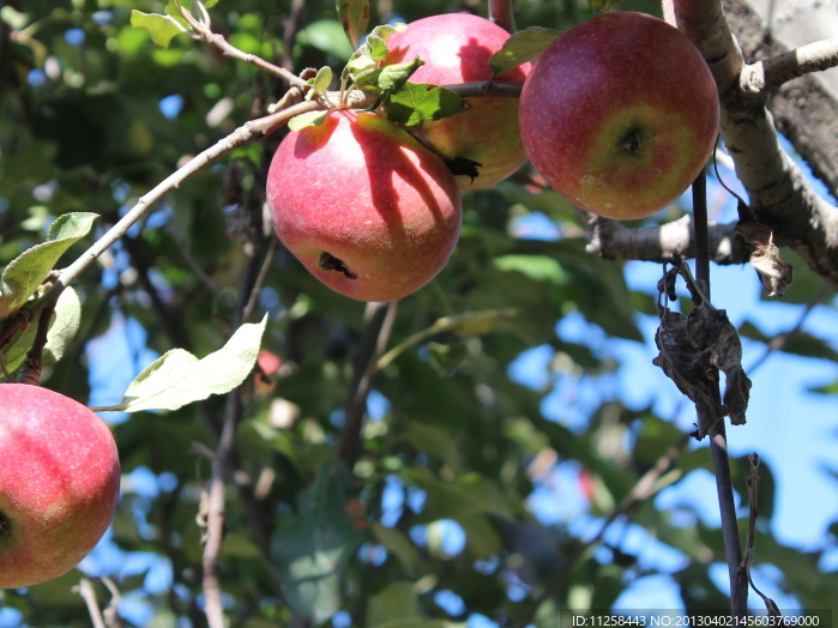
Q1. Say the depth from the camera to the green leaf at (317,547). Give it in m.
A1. 0.64 m

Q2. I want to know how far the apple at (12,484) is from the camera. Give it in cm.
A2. 42 cm

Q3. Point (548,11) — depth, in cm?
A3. 86 cm

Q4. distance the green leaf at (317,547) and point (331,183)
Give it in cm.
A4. 25 cm

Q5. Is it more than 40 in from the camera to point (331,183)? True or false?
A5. False

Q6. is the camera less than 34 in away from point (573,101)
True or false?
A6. True

